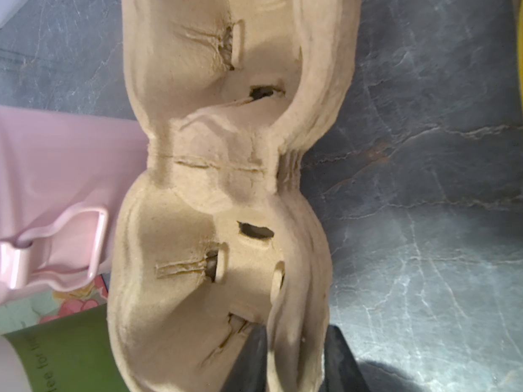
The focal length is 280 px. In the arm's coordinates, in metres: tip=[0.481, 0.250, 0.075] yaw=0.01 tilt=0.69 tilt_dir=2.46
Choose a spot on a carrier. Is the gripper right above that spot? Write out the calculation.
Carrier: pixel (209, 156)
Going straight down, the gripper lands at: (291, 343)
Offset right in the picture ~ -0.036 m
Offset up in the picture ~ 0.058 m
Picture right, in the arm's axes = (cos(yaw), sin(yaw)) = (cos(0.01), sin(0.01)) = (1.000, 0.010)
Picture up, in the arm's axes = (-sin(yaw), cos(yaw)) = (-0.010, 1.000)
Move = offset right * picture right + offset up * picture up = -0.036 * (1.000, 0.010) + 0.058 * (-0.010, 1.000) = (-0.037, 0.058) m
New position = tip + move = (0.481, 0.250) + (-0.037, 0.058) = (0.444, 0.308) m
Length of the move = sqrt((-0.037)**2 + 0.058**2) = 0.069 m
Lined up (within 0.02 m)? 0.069 >= 0.02, so no
